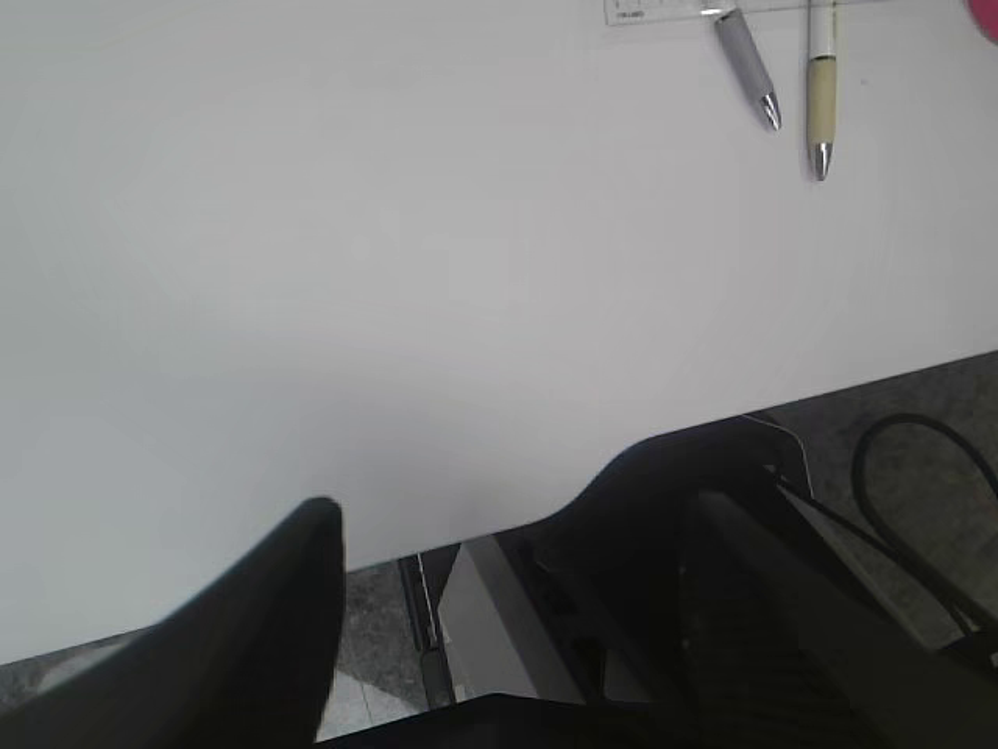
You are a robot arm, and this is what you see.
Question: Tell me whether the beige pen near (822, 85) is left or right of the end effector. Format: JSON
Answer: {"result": "right"}

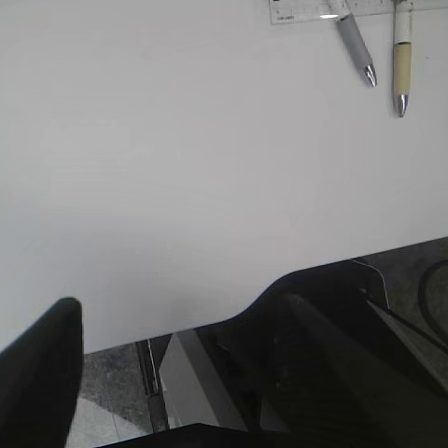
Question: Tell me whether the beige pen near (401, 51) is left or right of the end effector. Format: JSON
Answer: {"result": "right"}

